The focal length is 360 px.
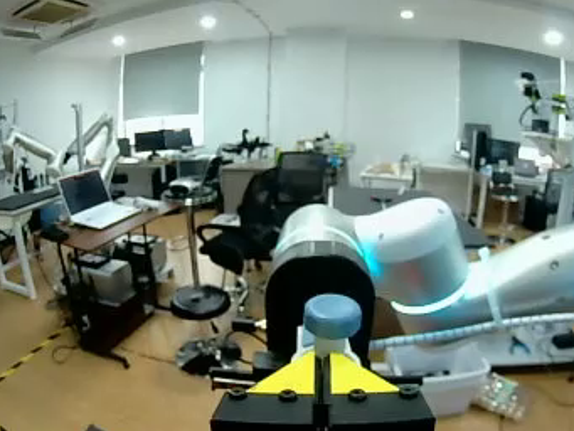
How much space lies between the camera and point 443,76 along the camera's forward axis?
429.7 cm

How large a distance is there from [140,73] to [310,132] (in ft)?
10.319

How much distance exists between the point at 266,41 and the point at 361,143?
204.2cm

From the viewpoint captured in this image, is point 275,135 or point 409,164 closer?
point 409,164

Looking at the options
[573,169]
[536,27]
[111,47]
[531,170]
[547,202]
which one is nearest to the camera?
[573,169]

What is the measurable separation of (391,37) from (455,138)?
1.665 m

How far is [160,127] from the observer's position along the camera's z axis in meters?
5.514

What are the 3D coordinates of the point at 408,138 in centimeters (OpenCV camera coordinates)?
(164.1, -105.9, 461.6)

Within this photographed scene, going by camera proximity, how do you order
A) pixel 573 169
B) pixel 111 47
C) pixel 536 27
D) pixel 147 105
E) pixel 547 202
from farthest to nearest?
1. pixel 147 105
2. pixel 111 47
3. pixel 547 202
4. pixel 536 27
5. pixel 573 169

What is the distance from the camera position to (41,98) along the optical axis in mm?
3946

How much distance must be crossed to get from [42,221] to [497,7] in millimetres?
6004

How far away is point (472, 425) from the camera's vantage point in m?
1.227

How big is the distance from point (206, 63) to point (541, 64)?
5000mm

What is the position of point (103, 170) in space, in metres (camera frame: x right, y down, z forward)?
(-1.433, -0.350, 2.511)

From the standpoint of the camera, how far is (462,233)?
147.4cm

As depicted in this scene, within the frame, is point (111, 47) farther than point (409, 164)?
Yes

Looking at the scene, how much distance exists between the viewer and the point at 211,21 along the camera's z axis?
3.849m

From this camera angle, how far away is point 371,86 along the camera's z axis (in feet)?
14.931

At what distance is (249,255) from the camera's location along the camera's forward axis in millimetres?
1979

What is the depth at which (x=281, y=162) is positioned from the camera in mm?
2893

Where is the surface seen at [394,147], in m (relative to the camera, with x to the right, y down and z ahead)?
(1.463, -0.943, 4.684)

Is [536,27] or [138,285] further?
[536,27]

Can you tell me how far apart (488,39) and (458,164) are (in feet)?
5.987
